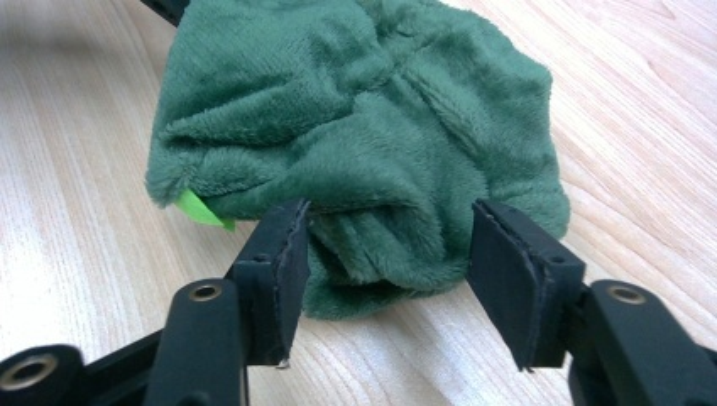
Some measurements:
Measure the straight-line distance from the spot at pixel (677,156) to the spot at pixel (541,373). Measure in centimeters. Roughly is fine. Somewhere around 14 centimeters.
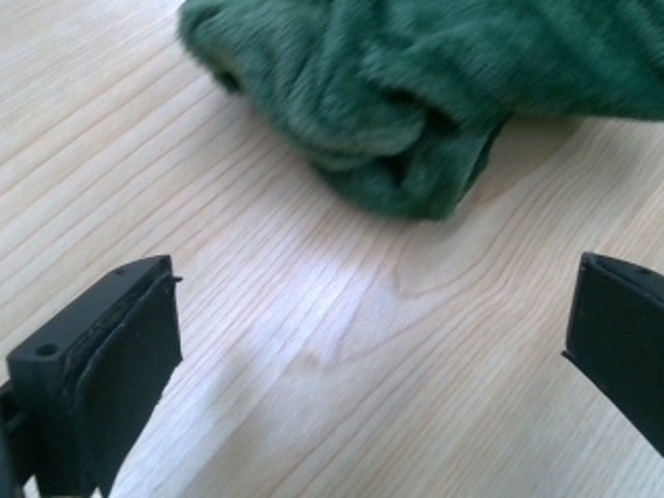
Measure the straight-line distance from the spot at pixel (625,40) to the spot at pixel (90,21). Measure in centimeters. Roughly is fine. Somewhere around 19 centimeters.
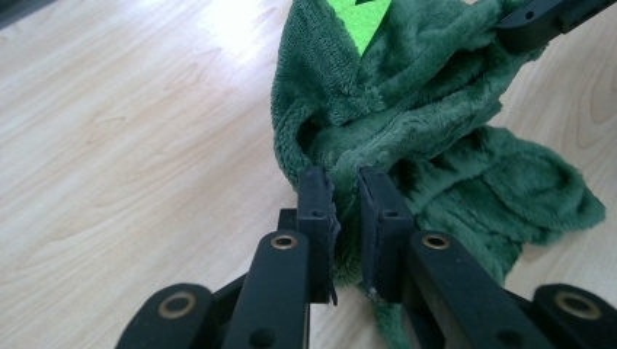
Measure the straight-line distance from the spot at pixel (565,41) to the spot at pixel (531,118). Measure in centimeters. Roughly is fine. Somewhere around 10 centimeters.
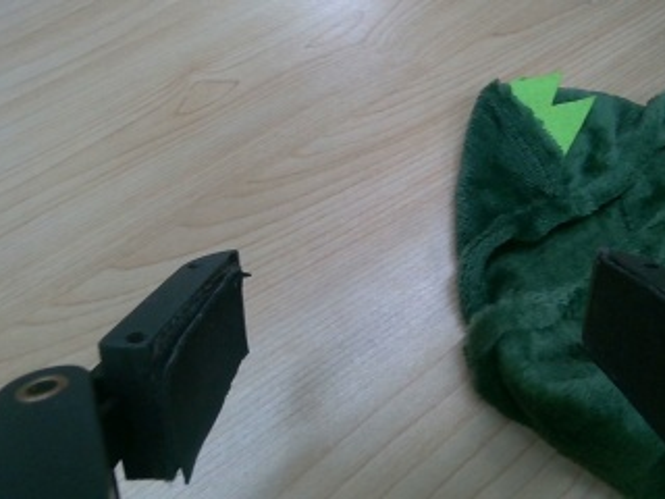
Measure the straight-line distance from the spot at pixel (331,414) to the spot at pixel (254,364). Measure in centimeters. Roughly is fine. Somewhere around 3 centimeters.
